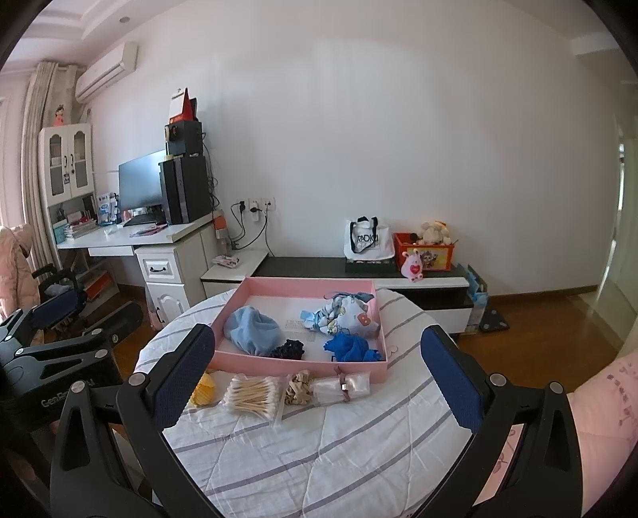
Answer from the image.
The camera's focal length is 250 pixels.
**Question:** Who is nearer to the camera, the dark knitted scrunchie at (288, 350) or pixel (510, 327)?
**Answer:** Depth-wise, of the dark knitted scrunchie at (288, 350) and pixel (510, 327), the nearer is the dark knitted scrunchie at (288, 350).

**Question:** how far the fleecy light-blue cloth at (251, 329) from the beige scrunchie at (298, 389)
Measure in inches.
**Answer:** The distance separating the fleecy light-blue cloth at (251, 329) and the beige scrunchie at (298, 389) is roughly 5.8 inches.

**Question:** Find how much deeper the fleecy light-blue cloth at (251, 329) is than the round bench at (319, 450) in this image. Measure in inches.
**Answer:** Compared with the round bench at (319, 450), the fleecy light-blue cloth at (251, 329) is farther from the lens by 6.8 inches.

**Question:** So which is further, the shallow rectangular pink box at (297, 367) or pixel (252, 446)?
**Answer:** Out of the shallow rectangular pink box at (297, 367) and pixel (252, 446), the one further from the camera is the shallow rectangular pink box at (297, 367).

**Question:** What is the depth value of the beige scrunchie at (298, 389) in inches?
**Answer:** The z-distance from the camera to the beige scrunchie at (298, 389) is 12.1 inches.

**Question:** From the camera, how far is pixel (317, 183) in inches?
**Answer:** In this image, the depth of pixel (317, 183) is roughly 59.5 inches.

